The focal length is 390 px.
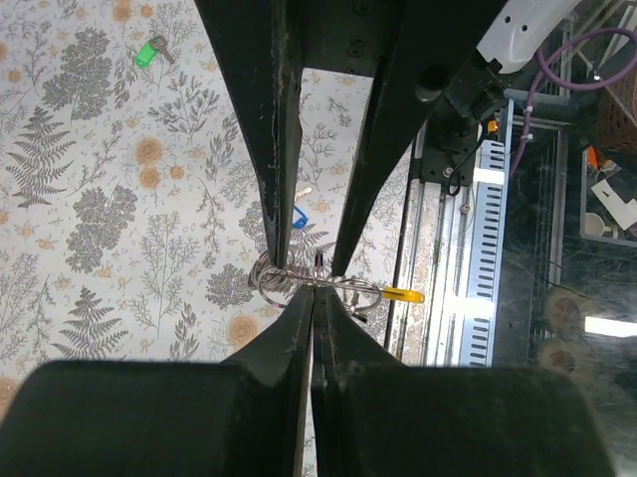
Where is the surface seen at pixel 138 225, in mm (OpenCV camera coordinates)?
(-248, -26, 525)

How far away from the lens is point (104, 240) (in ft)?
1.712

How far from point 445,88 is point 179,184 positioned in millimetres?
497

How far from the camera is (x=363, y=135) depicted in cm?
11.3

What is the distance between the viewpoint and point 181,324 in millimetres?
498

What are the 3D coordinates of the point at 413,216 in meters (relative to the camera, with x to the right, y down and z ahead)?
(0.124, -0.037, 0.518)

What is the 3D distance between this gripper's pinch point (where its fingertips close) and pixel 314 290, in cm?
1.8

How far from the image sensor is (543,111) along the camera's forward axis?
54.6 cm

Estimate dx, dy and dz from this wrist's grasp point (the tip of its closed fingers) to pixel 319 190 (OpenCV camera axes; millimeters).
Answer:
(3, -92, 379)

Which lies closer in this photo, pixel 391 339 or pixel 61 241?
pixel 391 339

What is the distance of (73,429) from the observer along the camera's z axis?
30 millimetres

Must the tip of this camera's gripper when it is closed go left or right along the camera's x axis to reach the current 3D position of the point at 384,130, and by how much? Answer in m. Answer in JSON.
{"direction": "right", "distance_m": 0.021}

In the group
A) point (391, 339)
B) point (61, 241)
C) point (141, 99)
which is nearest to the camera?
point (391, 339)

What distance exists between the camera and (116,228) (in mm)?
525

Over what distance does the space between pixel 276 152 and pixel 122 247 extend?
479 millimetres

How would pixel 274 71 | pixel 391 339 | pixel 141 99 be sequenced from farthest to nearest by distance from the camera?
pixel 141 99, pixel 391 339, pixel 274 71

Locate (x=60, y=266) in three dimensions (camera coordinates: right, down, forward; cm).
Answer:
(-35.2, 3.1, 51.7)

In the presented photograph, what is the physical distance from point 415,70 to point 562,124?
568mm

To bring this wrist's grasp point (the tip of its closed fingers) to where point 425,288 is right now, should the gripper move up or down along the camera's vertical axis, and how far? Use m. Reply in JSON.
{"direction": "down", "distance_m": 0.039}

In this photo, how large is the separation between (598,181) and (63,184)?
2.438 feet

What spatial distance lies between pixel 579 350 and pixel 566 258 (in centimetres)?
11.6

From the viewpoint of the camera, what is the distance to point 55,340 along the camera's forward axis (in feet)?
1.633

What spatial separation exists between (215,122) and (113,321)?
0.304m

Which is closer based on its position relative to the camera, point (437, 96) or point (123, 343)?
point (437, 96)

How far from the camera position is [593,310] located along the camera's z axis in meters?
0.488

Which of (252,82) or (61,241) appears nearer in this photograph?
(252,82)

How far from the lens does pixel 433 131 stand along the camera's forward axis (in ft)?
1.737
